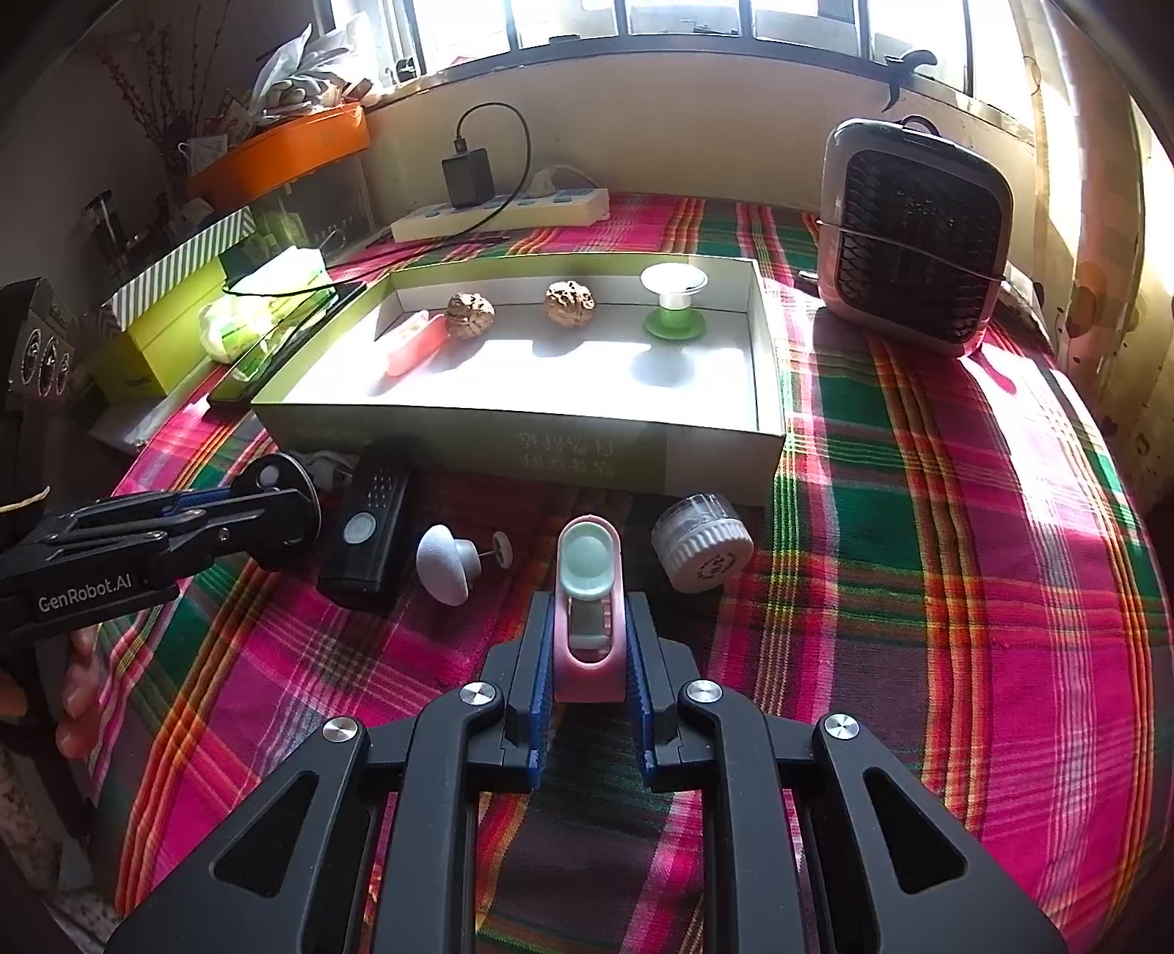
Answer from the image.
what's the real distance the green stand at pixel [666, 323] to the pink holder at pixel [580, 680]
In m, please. My estimate is 0.189 m.
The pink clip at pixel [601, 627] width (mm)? My estimate is 17 mm.
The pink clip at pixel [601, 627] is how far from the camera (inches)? That's 4.2 in.
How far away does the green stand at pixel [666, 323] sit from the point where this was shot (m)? 0.226 m from the camera.
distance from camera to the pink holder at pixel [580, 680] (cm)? Maybe 10.2 cm.
